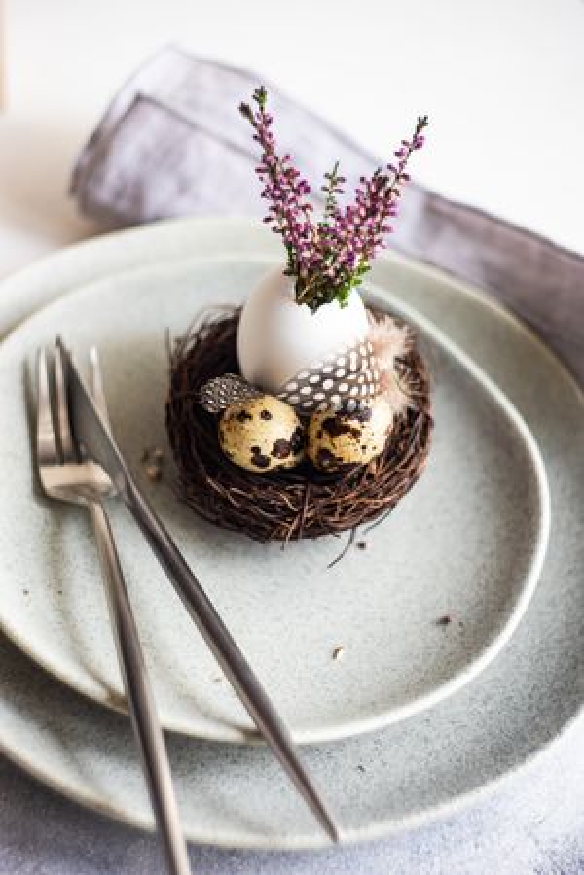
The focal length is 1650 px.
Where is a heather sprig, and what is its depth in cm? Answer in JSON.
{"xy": [337, 226], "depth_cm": 52.4}
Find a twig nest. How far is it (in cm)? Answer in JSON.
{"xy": [285, 485], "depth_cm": 54.4}
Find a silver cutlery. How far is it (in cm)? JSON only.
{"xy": [189, 590], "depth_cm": 52.3}
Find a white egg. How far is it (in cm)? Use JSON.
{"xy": [292, 331], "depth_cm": 54.7}
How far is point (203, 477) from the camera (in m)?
0.552
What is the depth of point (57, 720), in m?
0.514
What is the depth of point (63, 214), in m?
0.695
